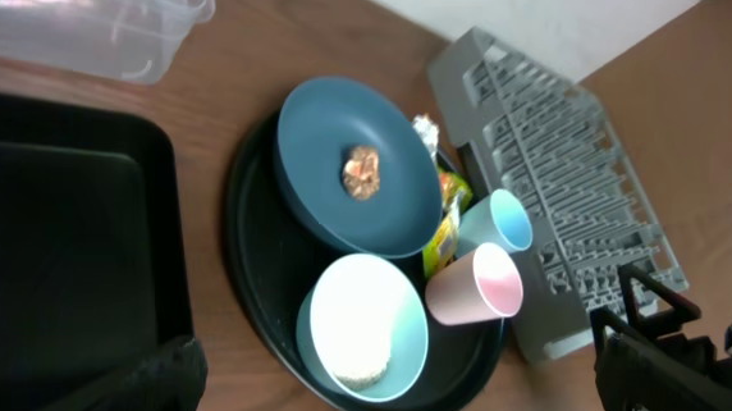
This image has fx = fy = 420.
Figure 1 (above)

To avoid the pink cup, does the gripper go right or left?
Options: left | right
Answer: left
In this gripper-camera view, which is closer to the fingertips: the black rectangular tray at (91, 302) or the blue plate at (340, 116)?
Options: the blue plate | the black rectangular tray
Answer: the black rectangular tray
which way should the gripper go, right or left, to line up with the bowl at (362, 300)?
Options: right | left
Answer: left
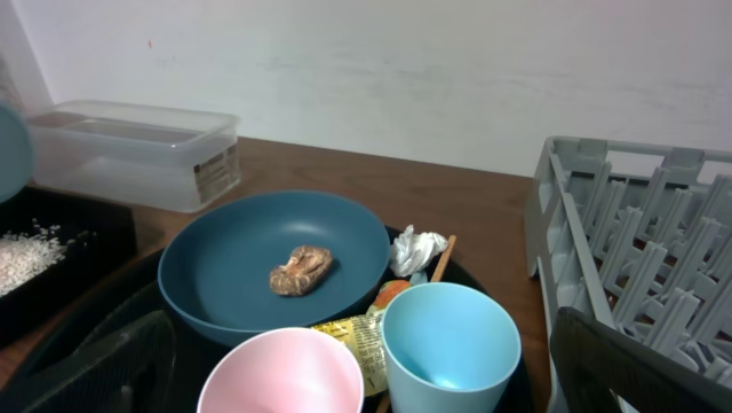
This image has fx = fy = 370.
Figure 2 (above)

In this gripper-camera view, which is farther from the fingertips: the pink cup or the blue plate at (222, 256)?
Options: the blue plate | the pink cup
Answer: the blue plate
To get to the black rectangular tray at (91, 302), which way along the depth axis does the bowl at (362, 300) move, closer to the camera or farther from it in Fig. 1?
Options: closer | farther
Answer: closer
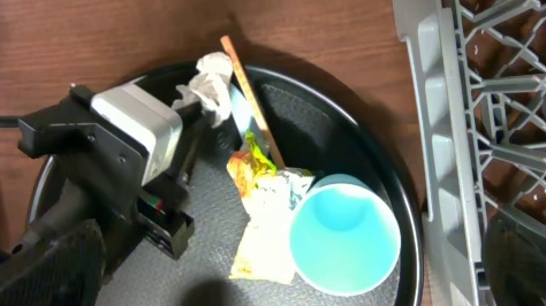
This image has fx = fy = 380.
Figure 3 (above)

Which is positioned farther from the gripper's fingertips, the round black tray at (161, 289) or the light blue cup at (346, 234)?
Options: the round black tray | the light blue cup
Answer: the round black tray
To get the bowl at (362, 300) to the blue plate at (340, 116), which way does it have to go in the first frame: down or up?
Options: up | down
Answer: up
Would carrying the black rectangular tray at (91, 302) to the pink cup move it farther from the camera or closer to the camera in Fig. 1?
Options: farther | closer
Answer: farther
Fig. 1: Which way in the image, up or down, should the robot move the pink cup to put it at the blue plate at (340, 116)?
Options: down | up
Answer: up
